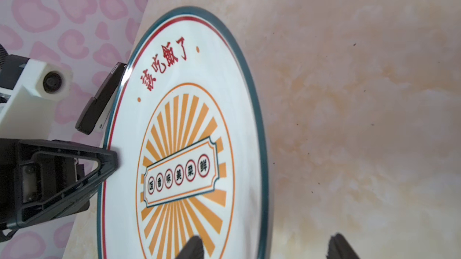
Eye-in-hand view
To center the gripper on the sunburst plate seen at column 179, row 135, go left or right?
Left.
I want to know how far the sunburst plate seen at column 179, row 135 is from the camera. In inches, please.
6.3 in.
